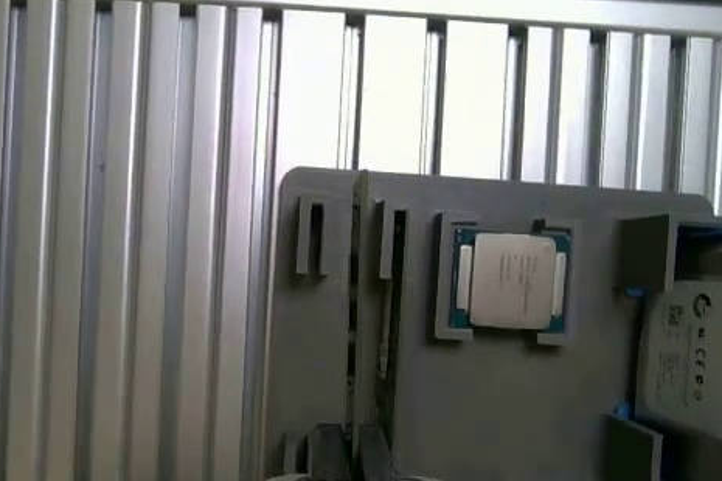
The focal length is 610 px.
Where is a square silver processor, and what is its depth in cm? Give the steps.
Pixel: (513, 275)
Edges: (510, 328), (516, 235)
Size in the image = √((516 - 510)² + (328 - 235)²) = 93 px
Actual size ≈ 4.2 cm
Depth = focal length × actual size / size in the image = 610 × 4.2 / 93 = 27.5 cm
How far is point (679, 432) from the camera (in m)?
0.252
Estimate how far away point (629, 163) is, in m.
0.298
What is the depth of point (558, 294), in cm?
27.5
